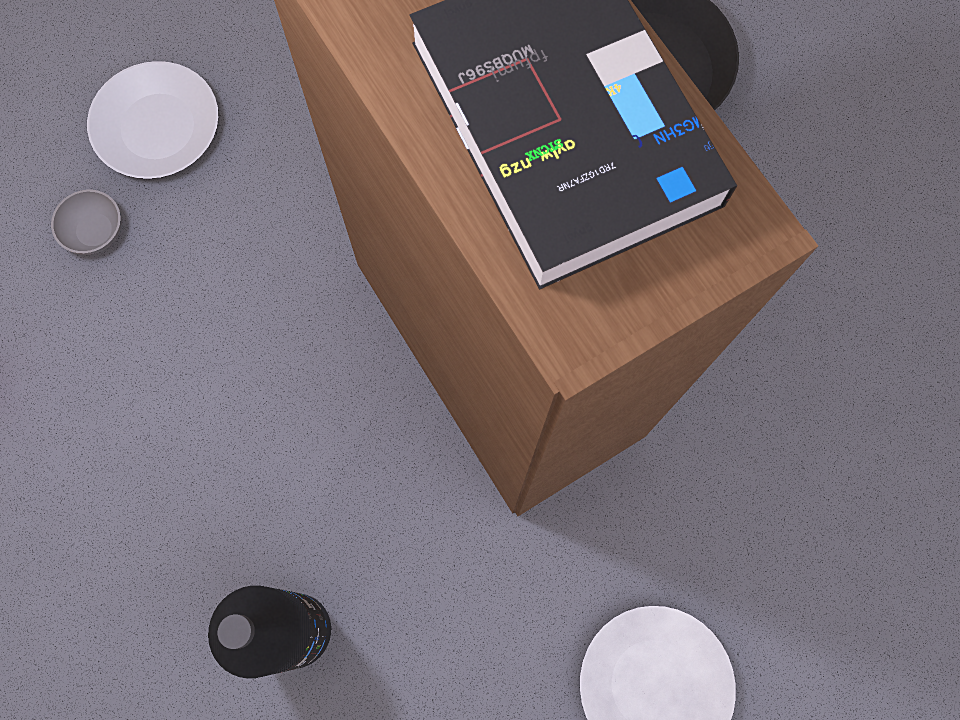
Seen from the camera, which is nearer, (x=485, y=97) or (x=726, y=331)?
(x=485, y=97)

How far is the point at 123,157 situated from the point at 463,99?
0.870 metres

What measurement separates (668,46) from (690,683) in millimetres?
865

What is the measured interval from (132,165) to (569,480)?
2.385 ft

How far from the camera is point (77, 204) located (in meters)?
1.304

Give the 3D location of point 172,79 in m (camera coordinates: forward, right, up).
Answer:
(1.358, -0.430, 0.392)

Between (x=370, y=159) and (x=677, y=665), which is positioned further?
(x=677, y=665)

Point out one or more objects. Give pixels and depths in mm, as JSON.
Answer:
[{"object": "plate", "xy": [152, 119], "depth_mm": 1352}, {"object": "bottle", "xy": [267, 631], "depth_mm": 913}]

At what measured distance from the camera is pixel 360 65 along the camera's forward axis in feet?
2.144

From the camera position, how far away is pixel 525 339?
603mm

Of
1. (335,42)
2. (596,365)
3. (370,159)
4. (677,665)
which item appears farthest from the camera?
(677,665)

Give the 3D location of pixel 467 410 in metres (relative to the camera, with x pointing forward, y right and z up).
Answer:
(1.056, -0.014, -0.055)

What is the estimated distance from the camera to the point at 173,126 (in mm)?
1350

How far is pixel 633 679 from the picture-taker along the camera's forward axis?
3.807 ft

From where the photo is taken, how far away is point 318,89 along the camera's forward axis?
0.791 meters

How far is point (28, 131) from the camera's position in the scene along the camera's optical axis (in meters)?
1.350

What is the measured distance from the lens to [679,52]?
4.550 feet

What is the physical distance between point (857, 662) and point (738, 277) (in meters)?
0.754
